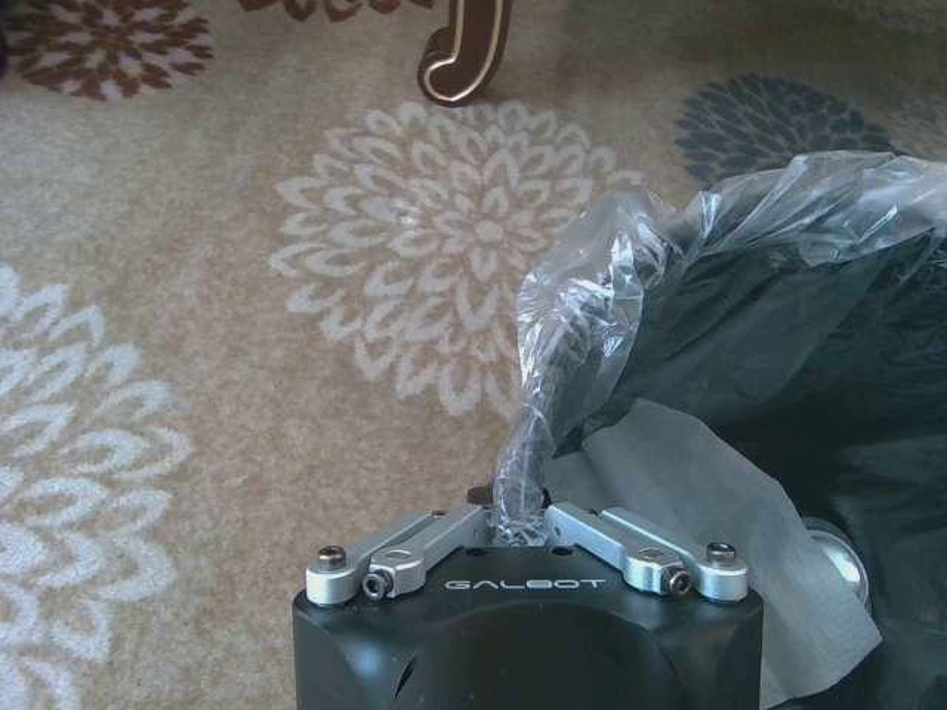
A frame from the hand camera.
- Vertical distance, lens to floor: 48.3cm.
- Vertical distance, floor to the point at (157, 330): 0.0cm.
